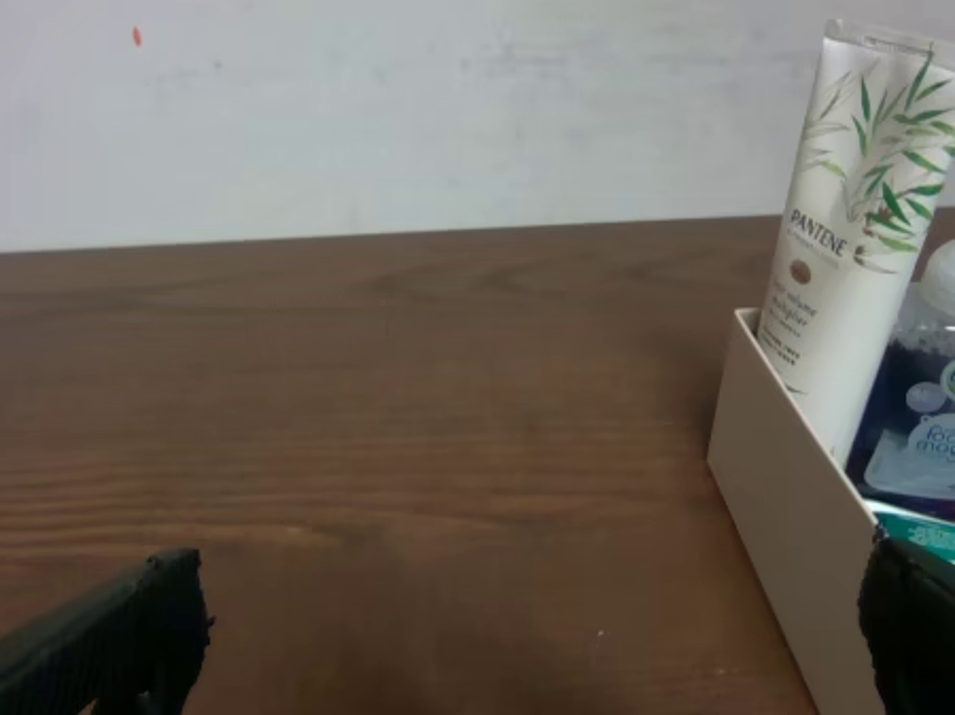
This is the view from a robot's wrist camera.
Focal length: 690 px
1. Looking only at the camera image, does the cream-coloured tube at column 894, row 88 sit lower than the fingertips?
no
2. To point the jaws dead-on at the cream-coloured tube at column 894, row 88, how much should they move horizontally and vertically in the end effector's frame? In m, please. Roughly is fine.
right: 0.12 meters and up: 0.05 meters
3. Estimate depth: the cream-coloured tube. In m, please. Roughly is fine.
0.22 meters
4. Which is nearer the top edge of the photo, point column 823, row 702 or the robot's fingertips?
the robot's fingertips
